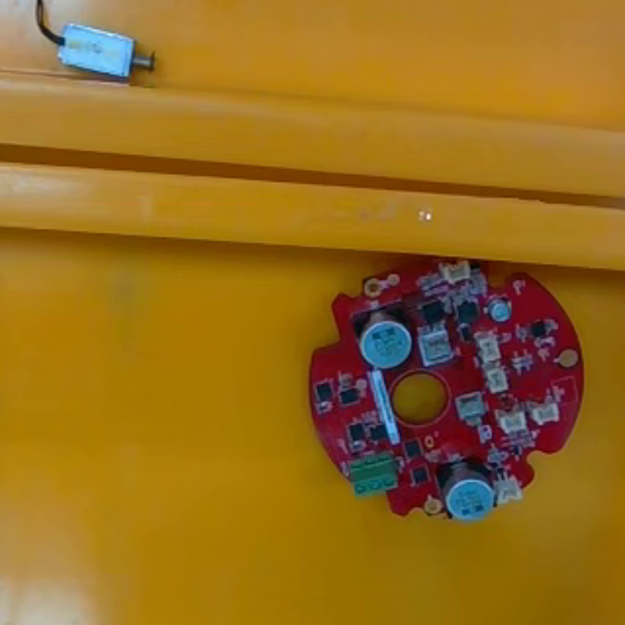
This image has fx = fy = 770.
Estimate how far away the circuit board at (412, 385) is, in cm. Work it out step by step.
True size ≈ 9.3 cm
Endpoints: (309, 377), (580, 400)
Apparent size = √((580 − 309)² + (400 − 377)²) = 272 px
Depth = focal length × true size / apparent size = 770 × 9.3 / 272 = 26.3 cm
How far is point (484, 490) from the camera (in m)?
0.259
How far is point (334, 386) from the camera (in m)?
0.268
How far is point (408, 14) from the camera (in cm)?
23.1
